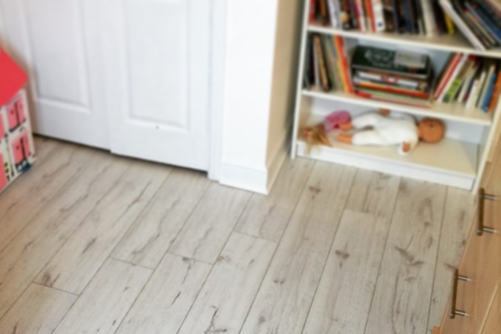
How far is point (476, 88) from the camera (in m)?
2.547
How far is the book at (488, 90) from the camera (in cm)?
252.0
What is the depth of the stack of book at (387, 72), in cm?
263.7
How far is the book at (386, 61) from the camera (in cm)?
265.2
